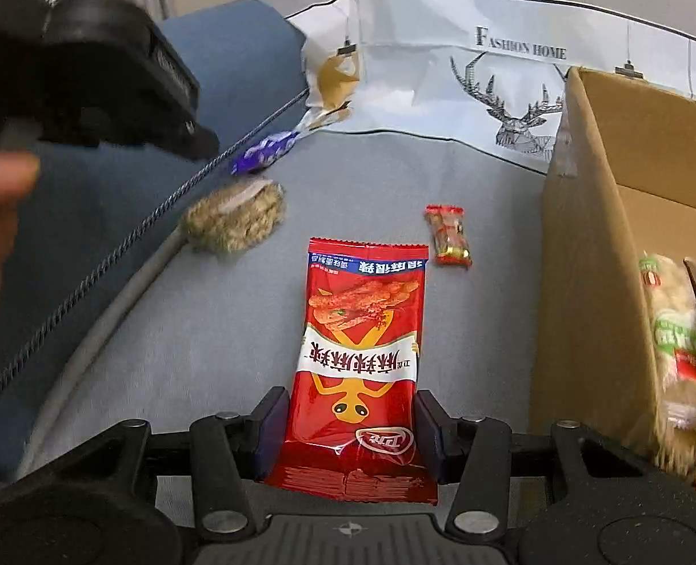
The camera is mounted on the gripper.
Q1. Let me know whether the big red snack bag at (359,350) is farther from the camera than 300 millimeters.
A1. No.

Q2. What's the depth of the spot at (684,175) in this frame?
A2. 29.5 centimeters.

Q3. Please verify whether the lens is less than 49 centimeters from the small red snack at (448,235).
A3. Yes.

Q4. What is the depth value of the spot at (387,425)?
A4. 13.2 centimeters.

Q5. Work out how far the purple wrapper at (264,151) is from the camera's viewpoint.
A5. 40.5 centimeters.

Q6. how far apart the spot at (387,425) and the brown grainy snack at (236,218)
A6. 23.8 centimeters.

